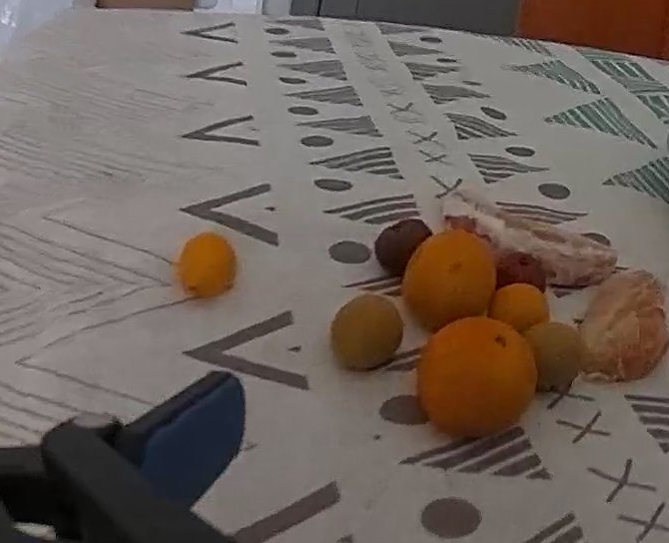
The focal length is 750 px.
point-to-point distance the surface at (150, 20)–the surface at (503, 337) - 17 in
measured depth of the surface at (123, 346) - 10 in
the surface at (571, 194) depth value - 16 in
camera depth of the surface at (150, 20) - 21 in
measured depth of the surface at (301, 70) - 19 in
